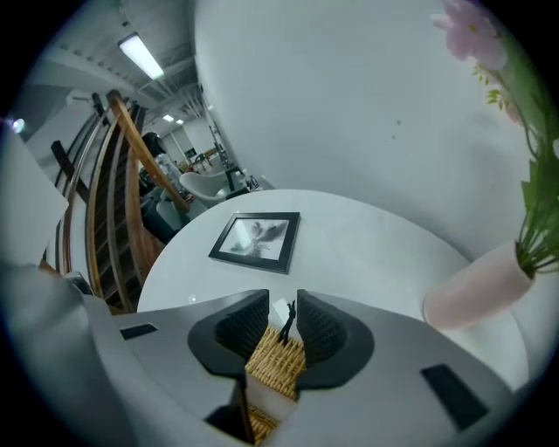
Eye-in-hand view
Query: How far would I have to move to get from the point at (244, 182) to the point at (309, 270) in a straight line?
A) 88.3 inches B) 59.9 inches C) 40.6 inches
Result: C)
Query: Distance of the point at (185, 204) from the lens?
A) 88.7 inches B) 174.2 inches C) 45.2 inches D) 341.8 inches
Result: A)
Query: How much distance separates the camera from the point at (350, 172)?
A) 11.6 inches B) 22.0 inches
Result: A)
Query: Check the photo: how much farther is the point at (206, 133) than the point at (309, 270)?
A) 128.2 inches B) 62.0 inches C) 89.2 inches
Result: A)
